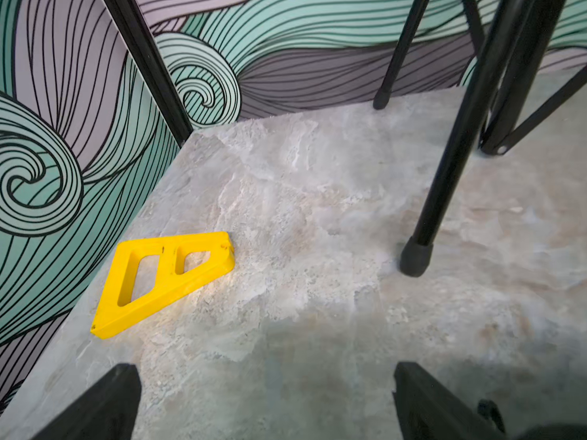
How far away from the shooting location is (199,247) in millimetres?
258

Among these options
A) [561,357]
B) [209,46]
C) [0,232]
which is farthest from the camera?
[209,46]

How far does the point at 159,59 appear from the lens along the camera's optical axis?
0.40 m

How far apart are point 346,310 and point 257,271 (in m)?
0.08

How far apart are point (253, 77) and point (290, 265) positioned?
315 millimetres

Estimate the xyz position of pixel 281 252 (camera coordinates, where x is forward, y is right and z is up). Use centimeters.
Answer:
(24.7, -1.2, -2.8)

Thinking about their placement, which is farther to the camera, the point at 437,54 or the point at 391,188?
the point at 437,54

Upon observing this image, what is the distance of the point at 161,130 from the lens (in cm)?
43.5

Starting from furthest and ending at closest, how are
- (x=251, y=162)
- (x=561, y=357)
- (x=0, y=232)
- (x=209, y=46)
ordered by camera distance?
(x=209, y=46) → (x=251, y=162) → (x=0, y=232) → (x=561, y=357)

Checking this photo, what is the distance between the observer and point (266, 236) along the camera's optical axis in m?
0.26

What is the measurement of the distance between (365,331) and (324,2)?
1.232ft

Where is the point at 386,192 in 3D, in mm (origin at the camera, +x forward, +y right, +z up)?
(271, 89, 24)

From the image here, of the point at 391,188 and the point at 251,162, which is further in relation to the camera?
the point at 251,162

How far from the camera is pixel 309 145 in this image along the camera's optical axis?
0.36 meters

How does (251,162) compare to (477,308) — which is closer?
(477,308)

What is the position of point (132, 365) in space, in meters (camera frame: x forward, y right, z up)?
(0.085, -0.055, -0.047)

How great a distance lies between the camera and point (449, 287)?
0.650ft

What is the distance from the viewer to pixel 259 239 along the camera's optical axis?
264mm

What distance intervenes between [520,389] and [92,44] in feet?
1.65

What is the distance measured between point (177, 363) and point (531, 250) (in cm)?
26.9

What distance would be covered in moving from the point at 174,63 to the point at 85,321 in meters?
0.37

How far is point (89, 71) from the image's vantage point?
1.021 ft

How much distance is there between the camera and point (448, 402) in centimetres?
7.6
